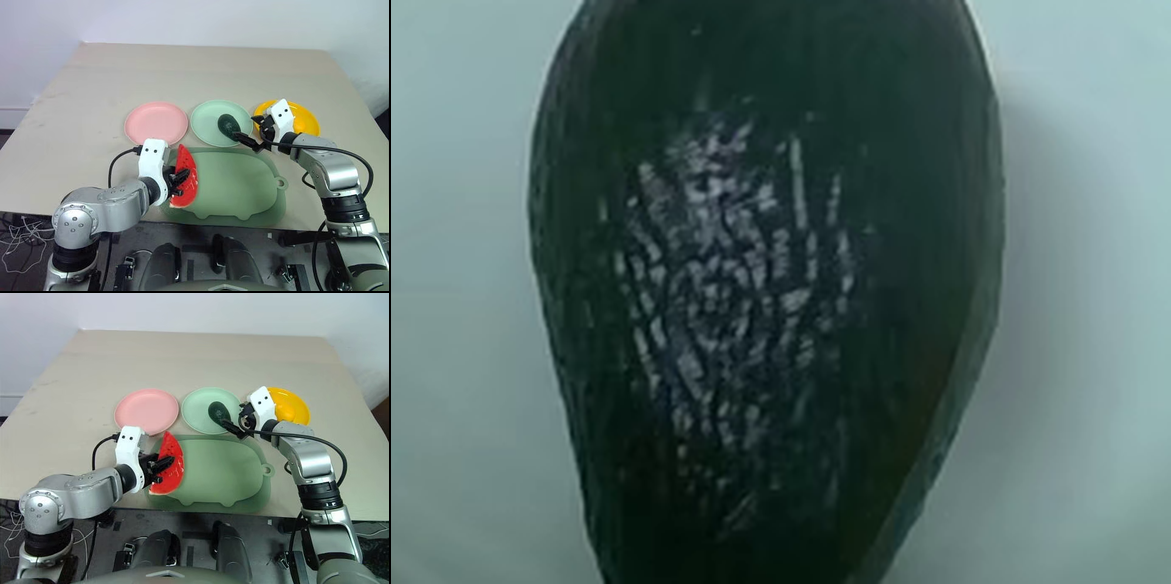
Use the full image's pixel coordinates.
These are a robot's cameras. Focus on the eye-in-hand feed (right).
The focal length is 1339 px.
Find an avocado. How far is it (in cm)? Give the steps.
Pixel: (767, 272)
Opposite edges: (540, 292), (996, 292)
Span in pixels = 996 - 540 = 456 px
True span ≈ 5.1 cm
Distance from the camera = focal length × true span / span in pixels = 1339 × 5.1 / 456 = 15.0 cm
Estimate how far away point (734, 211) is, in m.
0.140
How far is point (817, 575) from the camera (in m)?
0.135
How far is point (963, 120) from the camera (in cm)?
15.1
